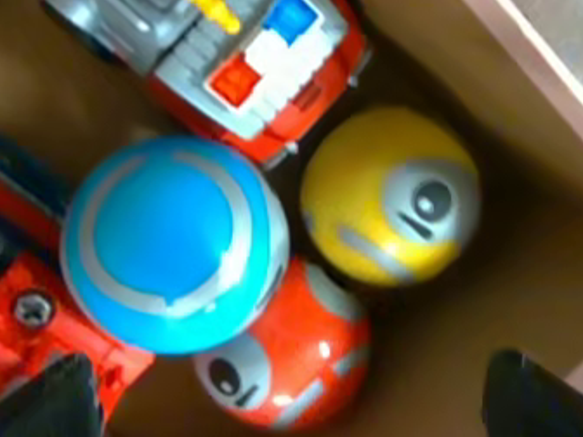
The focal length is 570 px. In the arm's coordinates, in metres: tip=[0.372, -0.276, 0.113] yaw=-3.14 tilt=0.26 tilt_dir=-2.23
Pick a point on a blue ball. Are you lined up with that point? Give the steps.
Blue ball: pixel (174, 255)
Going straight down, the gripper lands at: (263, 273)
Error right in the image ≈ -0.021 m
Error up in the image ≈ 0.006 m
Image right, in the arm's axes = (cos(yaw), sin(yaw)) = (cos(-3.14), sin(-3.14)) = (-1.000, -0.002)
Image up, in the arm's axes = (-sin(yaw), cos(yaw)) = (0.002, -1.000)
Move = error right × image right + error up × image up = -0.021 × (-1.000, -0.002) + 0.006 × (0.002, -1.000) = (0.021, -0.006) m
Goal = tip + move = (0.372, -0.276) + (0.021, -0.006) = (0.393, -0.282) m
Length of the move = √(0.021² + (-0.006)²) = 0.022 m
Lined up (within 0.02 m)? 0.022 ≥ 0.02, so no
